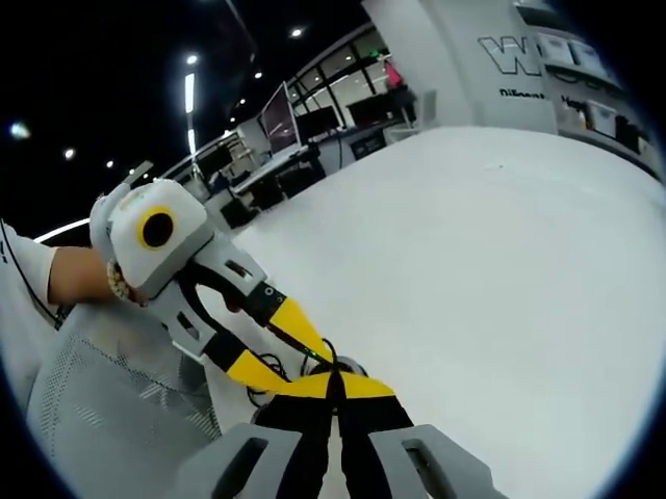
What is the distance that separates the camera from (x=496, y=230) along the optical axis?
210 mm

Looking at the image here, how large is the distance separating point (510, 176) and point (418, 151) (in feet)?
1.138

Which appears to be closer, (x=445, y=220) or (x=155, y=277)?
(x=155, y=277)

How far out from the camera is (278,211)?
0.561m

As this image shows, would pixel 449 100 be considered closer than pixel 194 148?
Yes

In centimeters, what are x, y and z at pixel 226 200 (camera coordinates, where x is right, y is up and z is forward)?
(-202.2, 117.0, 360.3)

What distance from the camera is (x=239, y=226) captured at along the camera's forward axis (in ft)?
12.337

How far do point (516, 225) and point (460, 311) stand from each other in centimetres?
15.3

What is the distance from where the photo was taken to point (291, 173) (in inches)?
105.55

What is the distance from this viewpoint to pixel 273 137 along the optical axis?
77.6 centimetres

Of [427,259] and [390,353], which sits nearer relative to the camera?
[390,353]

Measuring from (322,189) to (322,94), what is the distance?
13.593ft

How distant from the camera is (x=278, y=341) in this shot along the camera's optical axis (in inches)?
8.26

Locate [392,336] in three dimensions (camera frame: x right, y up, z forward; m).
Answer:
(0.047, -0.060, 0.170)

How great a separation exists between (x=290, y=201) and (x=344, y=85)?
373.4 centimetres

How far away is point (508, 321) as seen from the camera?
0.428 ft

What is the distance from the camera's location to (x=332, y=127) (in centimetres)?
245.1

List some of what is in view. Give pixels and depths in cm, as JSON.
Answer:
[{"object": "small silver metal wheel", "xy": [349, 366], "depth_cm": 14.3}]
